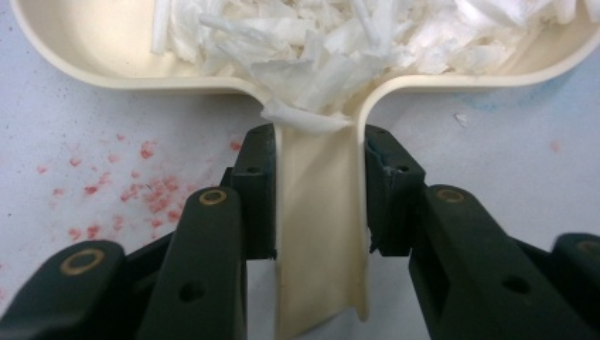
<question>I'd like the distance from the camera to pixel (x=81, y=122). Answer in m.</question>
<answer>approximately 0.109 m</answer>
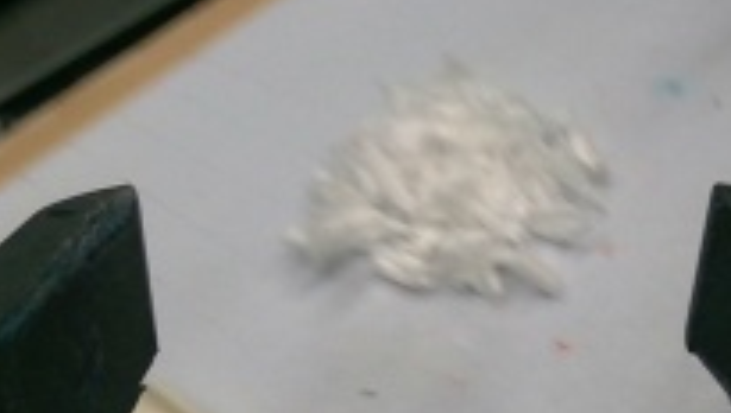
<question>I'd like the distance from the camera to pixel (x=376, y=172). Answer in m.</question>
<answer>approximately 0.356 m</answer>
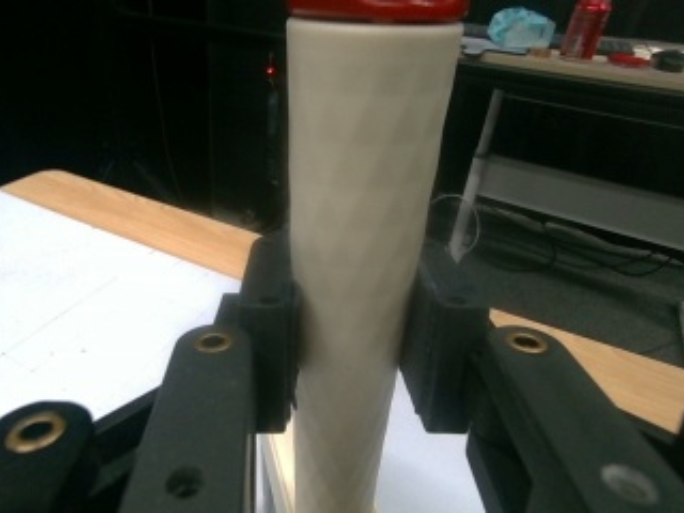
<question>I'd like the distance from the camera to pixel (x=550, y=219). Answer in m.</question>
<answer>approximately 1.841 m</answer>
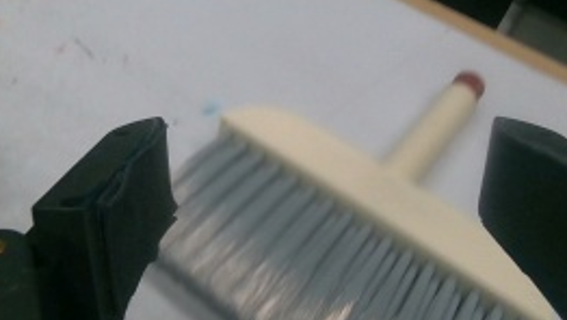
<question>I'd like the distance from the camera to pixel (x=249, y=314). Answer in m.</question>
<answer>approximately 0.169 m</answer>
